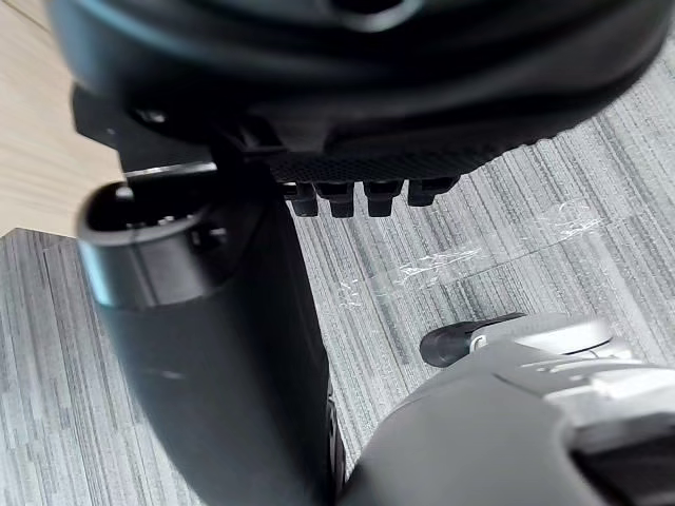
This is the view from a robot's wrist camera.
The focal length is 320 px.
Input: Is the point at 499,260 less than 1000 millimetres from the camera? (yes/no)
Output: yes
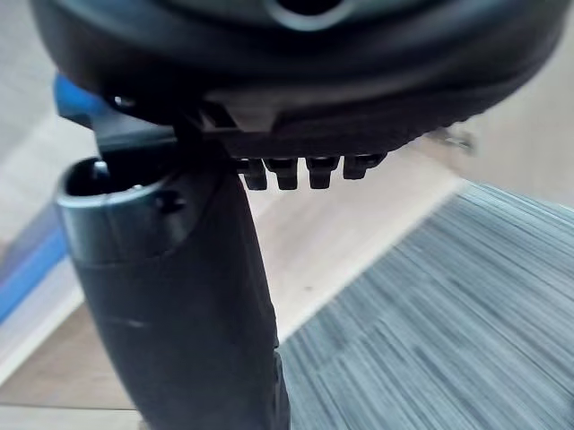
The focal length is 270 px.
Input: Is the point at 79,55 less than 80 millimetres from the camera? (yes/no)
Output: yes
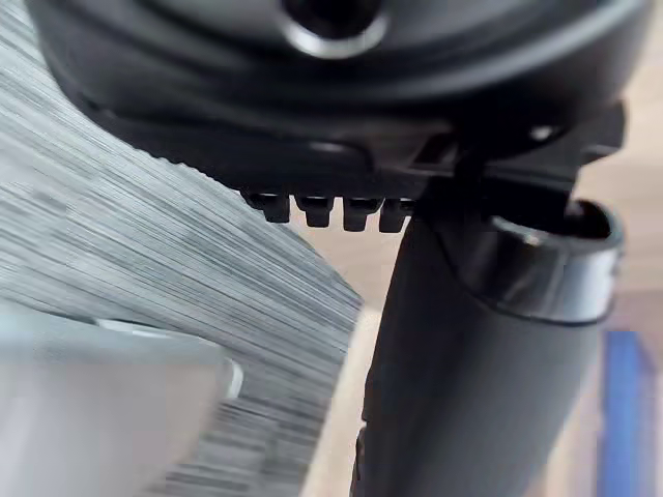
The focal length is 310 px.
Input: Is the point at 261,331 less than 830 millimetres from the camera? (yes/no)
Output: yes
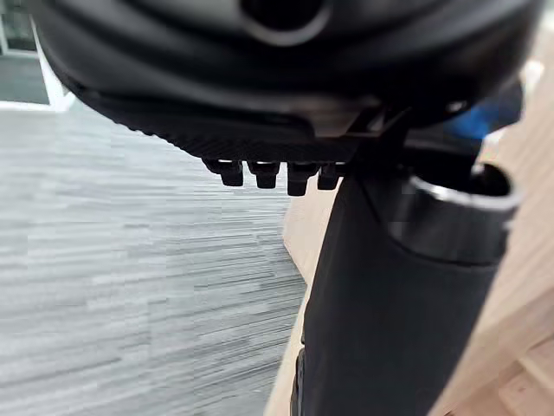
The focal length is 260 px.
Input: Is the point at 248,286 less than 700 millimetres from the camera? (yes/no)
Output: no
